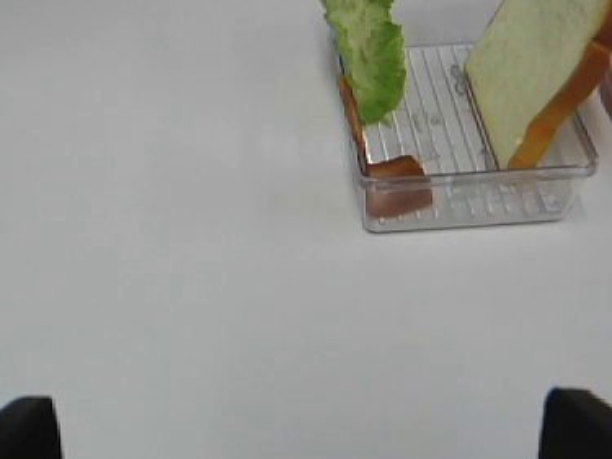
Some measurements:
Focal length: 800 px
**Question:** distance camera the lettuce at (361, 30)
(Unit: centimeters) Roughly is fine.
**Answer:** Maybe 51 cm.

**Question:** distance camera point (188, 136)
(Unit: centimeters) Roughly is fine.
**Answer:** Maybe 52 cm.

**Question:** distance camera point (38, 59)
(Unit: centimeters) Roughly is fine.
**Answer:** Maybe 57 cm.

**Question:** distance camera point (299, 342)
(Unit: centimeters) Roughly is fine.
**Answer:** Maybe 42 cm.

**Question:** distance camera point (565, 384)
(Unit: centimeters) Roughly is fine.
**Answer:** Maybe 41 cm.

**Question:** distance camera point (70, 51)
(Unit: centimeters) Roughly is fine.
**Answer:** Maybe 58 cm.

